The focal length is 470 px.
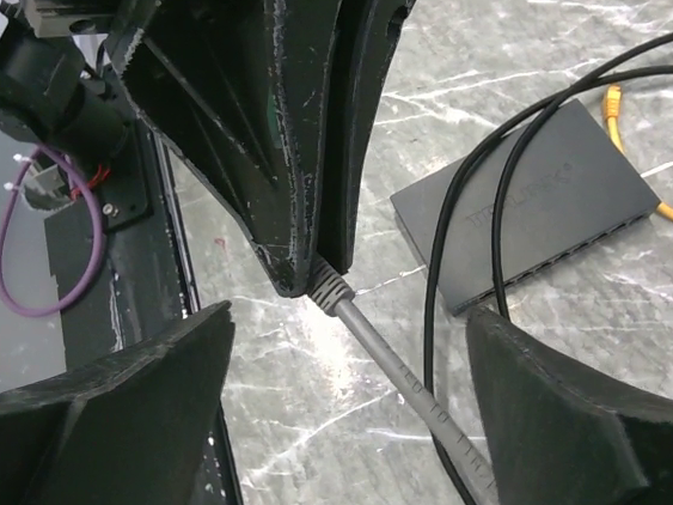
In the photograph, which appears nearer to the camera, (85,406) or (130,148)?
(85,406)

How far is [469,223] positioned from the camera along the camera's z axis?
335 millimetres

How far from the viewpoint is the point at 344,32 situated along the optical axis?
0.358ft

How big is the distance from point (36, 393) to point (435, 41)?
1.413 feet

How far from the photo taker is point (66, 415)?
69 millimetres

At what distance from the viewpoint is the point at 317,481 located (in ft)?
1.088

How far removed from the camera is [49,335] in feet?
1.427

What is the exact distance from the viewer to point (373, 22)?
109mm

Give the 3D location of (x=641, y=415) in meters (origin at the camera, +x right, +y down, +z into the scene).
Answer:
(0.042, 0.023, 0.062)

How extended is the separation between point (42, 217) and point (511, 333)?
1.658 ft

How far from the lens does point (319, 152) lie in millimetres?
121

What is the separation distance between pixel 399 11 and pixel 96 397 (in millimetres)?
106

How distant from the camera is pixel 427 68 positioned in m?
0.418

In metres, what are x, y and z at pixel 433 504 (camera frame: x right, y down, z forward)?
(0.064, 0.167, 0.305)

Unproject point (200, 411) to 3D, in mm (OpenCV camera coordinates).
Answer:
(-35, 40, 121)

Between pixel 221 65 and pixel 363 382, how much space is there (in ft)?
0.878

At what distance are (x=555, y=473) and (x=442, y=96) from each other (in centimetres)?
37.5

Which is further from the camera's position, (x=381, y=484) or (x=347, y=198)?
(x=381, y=484)

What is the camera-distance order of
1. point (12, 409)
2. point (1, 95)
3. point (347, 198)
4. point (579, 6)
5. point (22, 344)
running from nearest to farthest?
point (12, 409) < point (347, 198) < point (1, 95) < point (579, 6) < point (22, 344)

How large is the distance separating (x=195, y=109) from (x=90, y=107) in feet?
1.169

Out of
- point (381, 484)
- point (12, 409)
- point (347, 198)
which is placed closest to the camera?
point (12, 409)

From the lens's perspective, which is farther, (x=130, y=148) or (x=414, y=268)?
(x=130, y=148)

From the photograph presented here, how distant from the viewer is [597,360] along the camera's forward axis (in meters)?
0.304
